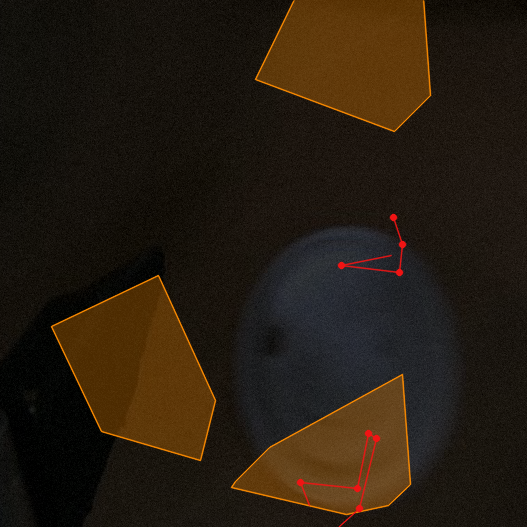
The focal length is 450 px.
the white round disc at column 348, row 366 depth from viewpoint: 20.1 cm
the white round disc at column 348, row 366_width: 10.4 cm
